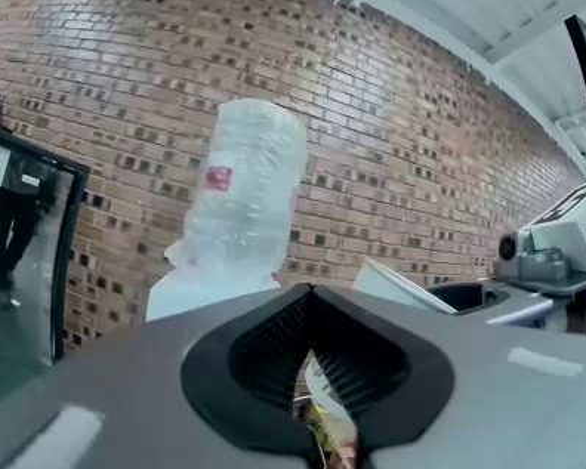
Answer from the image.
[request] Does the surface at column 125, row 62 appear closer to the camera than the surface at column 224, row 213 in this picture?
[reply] no
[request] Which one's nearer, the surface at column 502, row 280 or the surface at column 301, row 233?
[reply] Pretty sure it's the surface at column 502, row 280.
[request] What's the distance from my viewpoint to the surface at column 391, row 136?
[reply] About 93.1cm from the camera.
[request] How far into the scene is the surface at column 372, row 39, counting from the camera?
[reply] 87.6cm.
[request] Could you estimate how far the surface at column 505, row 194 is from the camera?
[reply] Somewhere near 115.8cm.
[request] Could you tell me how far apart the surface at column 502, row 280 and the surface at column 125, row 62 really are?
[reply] approx 127.8cm
